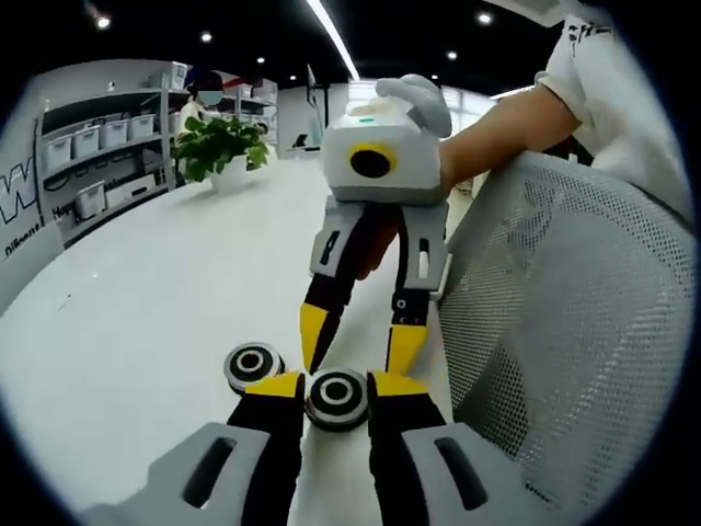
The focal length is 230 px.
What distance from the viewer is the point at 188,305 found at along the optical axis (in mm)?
213

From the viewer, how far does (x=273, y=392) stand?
0.272 ft

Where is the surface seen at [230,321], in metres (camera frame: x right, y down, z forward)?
(-0.111, 0.052, 0.199)

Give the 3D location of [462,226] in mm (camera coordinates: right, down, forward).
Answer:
(145, -51, 260)

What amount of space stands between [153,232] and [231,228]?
0.812 feet

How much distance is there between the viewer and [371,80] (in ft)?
13.66

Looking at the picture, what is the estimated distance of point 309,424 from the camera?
122 millimetres

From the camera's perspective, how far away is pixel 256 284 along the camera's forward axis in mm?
252

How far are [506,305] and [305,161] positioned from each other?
1540 millimetres

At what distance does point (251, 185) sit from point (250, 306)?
0.71 m

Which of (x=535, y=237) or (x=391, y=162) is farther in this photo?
(x=535, y=237)

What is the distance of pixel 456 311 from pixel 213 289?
27.2 cm

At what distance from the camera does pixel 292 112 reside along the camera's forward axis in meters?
4.57

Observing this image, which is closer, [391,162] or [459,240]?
[391,162]

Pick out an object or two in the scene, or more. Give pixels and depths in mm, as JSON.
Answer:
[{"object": "potted plant", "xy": [219, 141], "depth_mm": 590}]

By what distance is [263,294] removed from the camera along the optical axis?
237mm

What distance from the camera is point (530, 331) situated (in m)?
0.13

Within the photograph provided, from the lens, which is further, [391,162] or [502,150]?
[502,150]
